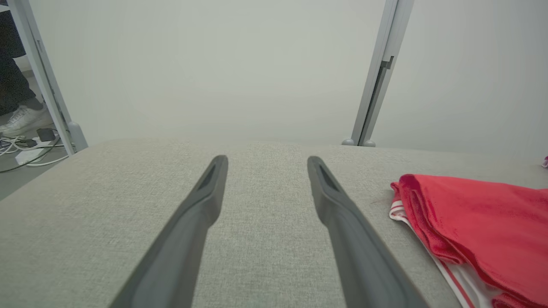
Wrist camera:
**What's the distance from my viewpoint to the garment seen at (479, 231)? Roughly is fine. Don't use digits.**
seven inches

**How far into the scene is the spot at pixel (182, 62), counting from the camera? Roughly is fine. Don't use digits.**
twenty-four inches

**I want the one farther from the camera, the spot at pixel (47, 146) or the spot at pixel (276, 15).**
the spot at pixel (47, 146)

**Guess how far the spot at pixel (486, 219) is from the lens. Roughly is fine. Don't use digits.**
eight inches

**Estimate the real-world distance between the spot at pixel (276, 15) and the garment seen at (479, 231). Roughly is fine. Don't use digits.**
twenty-three inches

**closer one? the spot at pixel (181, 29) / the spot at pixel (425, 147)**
the spot at pixel (181, 29)

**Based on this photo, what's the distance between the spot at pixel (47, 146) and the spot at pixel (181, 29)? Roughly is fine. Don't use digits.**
forty-three inches

